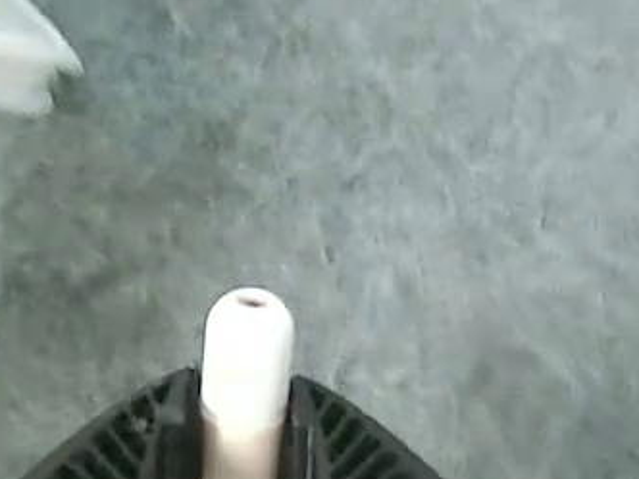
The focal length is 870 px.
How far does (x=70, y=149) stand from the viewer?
0.952ft

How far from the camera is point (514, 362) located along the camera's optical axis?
0.284 metres

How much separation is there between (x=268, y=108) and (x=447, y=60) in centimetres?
6.6

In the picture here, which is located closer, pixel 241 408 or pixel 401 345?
pixel 241 408

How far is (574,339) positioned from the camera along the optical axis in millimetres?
287

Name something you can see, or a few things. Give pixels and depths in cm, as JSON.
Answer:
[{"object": "white pen", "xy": [247, 331], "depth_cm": 11.9}]

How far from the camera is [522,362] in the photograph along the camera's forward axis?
0.931 feet

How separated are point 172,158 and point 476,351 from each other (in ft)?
0.393

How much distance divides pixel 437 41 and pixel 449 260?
0.080m

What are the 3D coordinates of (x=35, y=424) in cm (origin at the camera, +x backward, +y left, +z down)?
(-26.8, 8.9, 5.8)

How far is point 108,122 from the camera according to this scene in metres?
0.294

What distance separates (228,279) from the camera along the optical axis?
0.929 feet

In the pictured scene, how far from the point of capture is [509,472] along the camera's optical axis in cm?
27.5

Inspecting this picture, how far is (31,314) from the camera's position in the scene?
0.276m

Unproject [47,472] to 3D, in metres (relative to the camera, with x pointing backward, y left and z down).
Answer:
(-0.101, 0.032, 0.027)

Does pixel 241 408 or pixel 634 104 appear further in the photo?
pixel 634 104

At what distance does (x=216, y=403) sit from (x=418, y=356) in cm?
16.6
